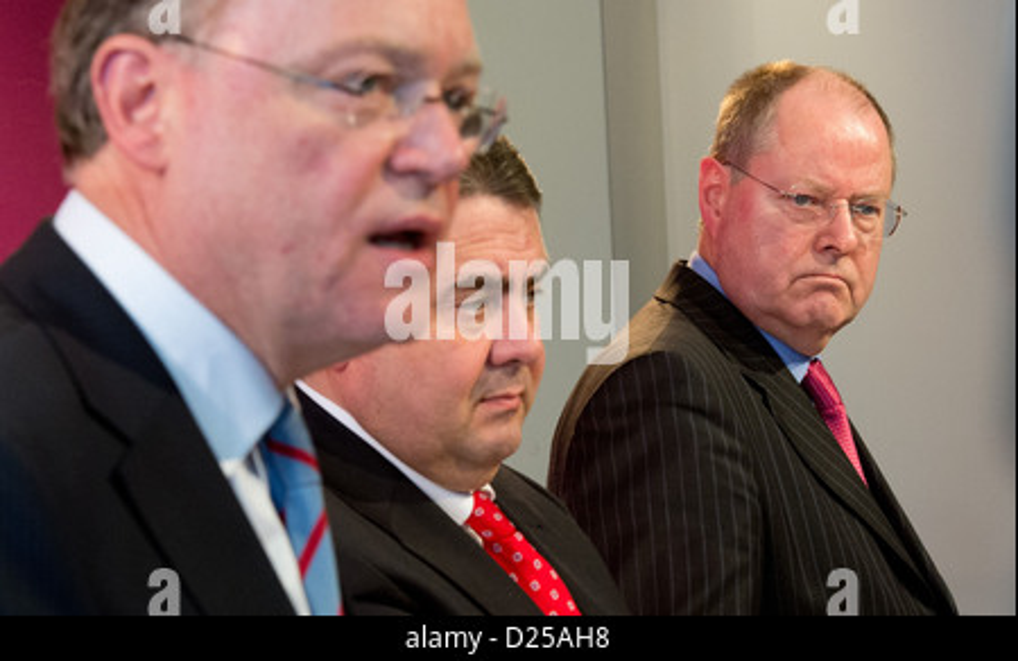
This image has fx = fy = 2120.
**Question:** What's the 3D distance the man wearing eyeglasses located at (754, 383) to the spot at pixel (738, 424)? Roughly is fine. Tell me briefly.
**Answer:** Around 0.1m.

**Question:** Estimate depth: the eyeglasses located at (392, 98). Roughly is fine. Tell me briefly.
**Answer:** Depth: 1.1m.

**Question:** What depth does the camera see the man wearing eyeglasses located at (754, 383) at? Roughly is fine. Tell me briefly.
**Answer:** Approximately 1.7m.

